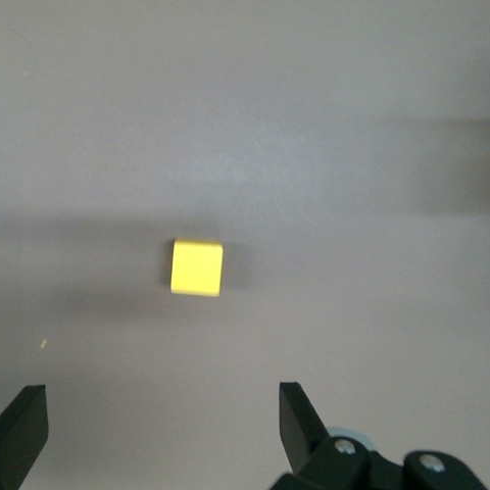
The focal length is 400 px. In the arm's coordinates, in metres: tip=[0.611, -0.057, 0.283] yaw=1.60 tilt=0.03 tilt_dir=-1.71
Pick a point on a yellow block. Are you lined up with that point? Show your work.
Yellow block: at (197, 270)
Where the gripper would land: (183, 278)
Error right in the image ≈ 0.015 m
Error up in the image ≈ 0.010 m
Image right, in the arm's axes = (cos(yaw), sin(yaw)) = (cos(1.60), sin(1.60)) = (-0.029, 1.000)
Image up, in the arm's axes = (-sin(yaw), cos(yaw)) = (-1.000, -0.029)
Move = error right * image right + error up * image up = 0.015 * (-0.029, 1.000) + 0.010 * (-1.000, -0.029) = (-0.010, 0.015) m
Target = tip + move = (0.611, -0.057) + (-0.010, 0.015) = (0.601, -0.042) m
Length of the move = sqrt((-0.010)^2 + 0.015^2) = 0.018 m
Lined up (within 0.02 m)? 0.018 < 0.02, so yes
